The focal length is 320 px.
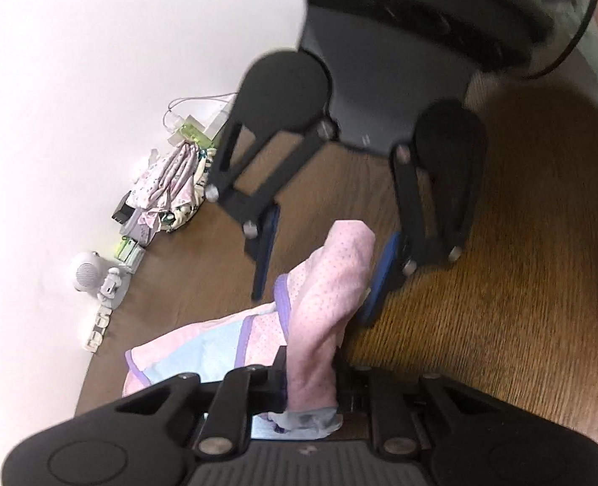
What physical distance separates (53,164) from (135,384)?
491 millimetres

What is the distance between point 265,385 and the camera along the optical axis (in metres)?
0.103

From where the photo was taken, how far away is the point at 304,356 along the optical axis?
0.387 ft

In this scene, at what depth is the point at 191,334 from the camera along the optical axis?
0.298 meters

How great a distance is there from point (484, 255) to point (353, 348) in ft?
0.333

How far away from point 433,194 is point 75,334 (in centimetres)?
70.4

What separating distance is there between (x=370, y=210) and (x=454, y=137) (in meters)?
0.126

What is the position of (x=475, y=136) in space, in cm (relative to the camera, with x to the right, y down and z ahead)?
(8.0, -5.2, 12.4)

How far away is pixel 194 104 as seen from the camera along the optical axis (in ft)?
2.365

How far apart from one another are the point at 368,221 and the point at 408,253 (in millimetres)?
96

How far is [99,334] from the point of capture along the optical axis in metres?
0.533

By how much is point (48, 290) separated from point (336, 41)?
0.678m

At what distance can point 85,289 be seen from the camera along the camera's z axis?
1.664 ft

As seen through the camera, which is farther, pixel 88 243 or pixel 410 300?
pixel 88 243

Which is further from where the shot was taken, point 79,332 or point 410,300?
point 79,332

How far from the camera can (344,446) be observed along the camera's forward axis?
55 mm

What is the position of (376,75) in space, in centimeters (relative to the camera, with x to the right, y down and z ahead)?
(3.2, -7.2, 11.8)

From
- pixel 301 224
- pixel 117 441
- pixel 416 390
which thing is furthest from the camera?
pixel 301 224

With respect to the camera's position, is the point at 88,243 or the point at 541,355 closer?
the point at 541,355

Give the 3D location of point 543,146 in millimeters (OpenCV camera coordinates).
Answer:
(177, -77, 171)

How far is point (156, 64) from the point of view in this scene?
0.636 m

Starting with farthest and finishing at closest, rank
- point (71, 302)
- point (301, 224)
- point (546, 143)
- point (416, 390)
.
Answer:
point (71, 302), point (301, 224), point (546, 143), point (416, 390)

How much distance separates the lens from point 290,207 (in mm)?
323
